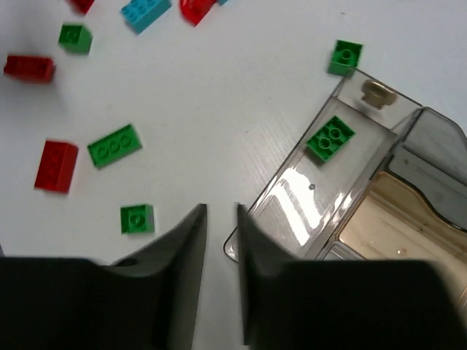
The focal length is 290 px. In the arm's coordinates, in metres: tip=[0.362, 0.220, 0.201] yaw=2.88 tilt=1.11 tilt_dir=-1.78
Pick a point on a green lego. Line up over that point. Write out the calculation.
Green lego: pixel (330, 138)
Where the gripper would land: (243, 228)
Error right in the picture ~ 0.098 m
Error up in the picture ~ 0.098 m
Picture right, in the arm's axes = (cos(yaw), sin(yaw)) = (cos(2.88), sin(2.88)) = (-0.966, 0.259)
Picture up, in the arm's axes = (-sin(yaw), cos(yaw)) = (-0.259, -0.966)
Move = error right * picture right + error up * picture up = 0.098 * (-0.966, 0.259) + 0.098 * (-0.259, -0.966) = (-0.120, -0.069) m
Target = tip + move = (0.362, 0.220) + (-0.120, -0.069) = (0.242, 0.151) m
Distance to move = sqrt((-0.120)**2 + (-0.069)**2) = 0.138 m
Already lined up (within 0.02 m)? 0.138 >= 0.02, so no
